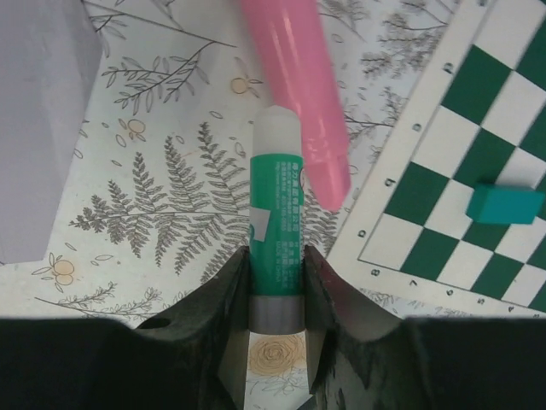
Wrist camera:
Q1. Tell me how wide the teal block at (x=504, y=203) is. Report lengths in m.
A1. ~0.027 m.

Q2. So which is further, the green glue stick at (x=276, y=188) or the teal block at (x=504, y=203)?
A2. The teal block.

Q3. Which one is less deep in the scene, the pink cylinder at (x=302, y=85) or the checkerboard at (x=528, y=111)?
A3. The pink cylinder.

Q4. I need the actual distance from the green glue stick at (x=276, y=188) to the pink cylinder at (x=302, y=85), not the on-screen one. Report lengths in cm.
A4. ~6.7 cm.

